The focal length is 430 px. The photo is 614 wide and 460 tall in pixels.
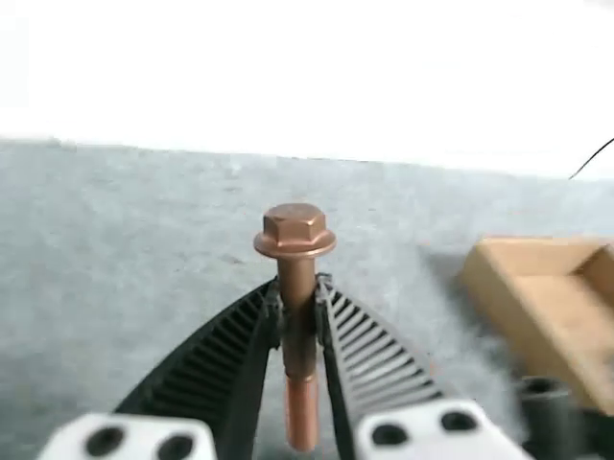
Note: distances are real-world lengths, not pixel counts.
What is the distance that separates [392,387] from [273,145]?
38.5 centimetres

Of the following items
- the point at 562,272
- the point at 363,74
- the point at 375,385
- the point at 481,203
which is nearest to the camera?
the point at 375,385

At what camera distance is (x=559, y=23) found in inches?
18.37

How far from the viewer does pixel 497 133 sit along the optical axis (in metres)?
0.537

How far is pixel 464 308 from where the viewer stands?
34.8 cm

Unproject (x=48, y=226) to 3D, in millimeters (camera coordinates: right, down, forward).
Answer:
(-191, -2, 321)

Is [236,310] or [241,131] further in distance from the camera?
[241,131]

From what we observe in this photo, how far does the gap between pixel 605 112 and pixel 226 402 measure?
0.664m

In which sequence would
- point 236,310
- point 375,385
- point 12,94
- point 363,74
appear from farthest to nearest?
point 363,74 → point 12,94 → point 236,310 → point 375,385

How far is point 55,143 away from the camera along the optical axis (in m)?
0.391

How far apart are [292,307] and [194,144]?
0.328 metres

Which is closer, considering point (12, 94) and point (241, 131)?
point (12, 94)

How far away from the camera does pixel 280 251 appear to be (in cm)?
12.2

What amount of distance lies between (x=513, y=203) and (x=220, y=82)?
0.371 m

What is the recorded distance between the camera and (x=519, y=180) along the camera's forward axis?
592 millimetres

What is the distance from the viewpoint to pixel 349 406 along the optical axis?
8.2 cm

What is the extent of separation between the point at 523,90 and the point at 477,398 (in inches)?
15.12

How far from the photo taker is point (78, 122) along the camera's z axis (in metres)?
0.378

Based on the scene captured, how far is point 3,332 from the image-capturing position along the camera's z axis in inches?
9.51

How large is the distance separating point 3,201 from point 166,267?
143mm

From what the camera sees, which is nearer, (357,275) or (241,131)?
(357,275)

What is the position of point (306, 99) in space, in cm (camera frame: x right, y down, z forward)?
(-0.1, -12.9, 43.1)

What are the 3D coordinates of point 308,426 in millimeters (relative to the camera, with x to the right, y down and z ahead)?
(0, 68, 149)
